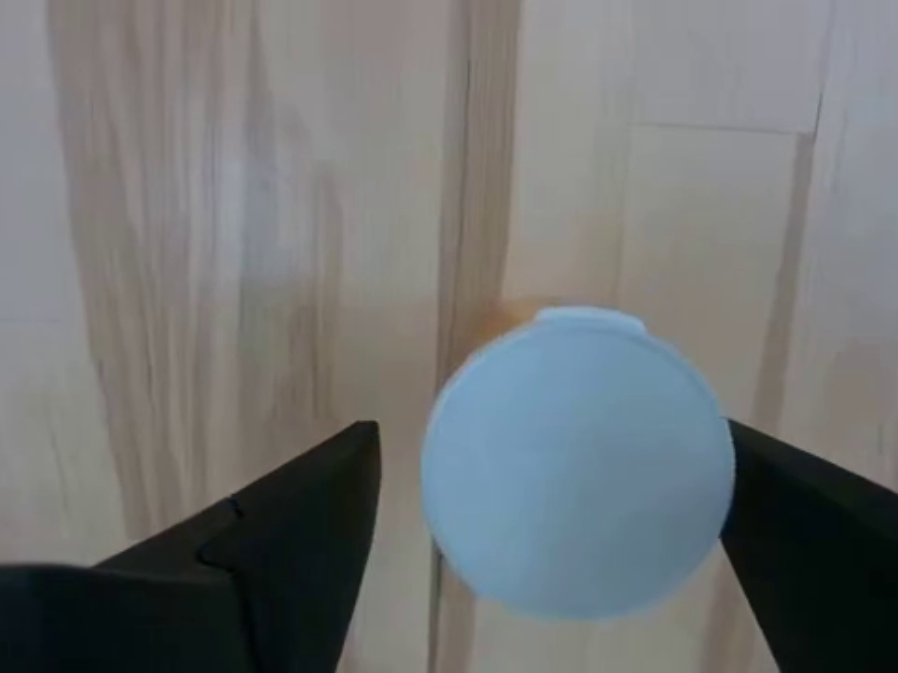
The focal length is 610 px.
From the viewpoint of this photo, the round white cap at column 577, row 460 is 9 cm away.
